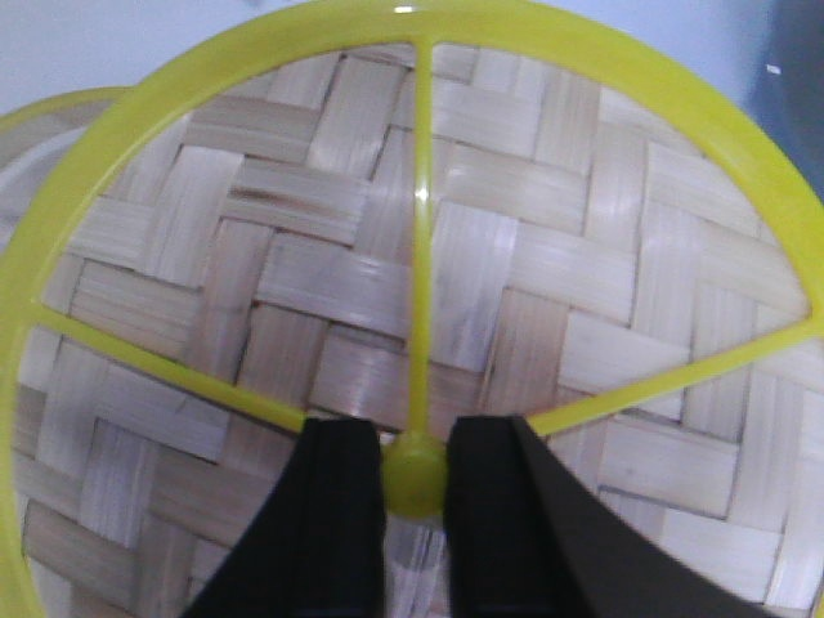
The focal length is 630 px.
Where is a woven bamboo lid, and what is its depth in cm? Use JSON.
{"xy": [229, 283], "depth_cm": 13.3}
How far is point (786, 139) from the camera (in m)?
0.38
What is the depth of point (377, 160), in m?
0.14
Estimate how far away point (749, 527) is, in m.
0.13
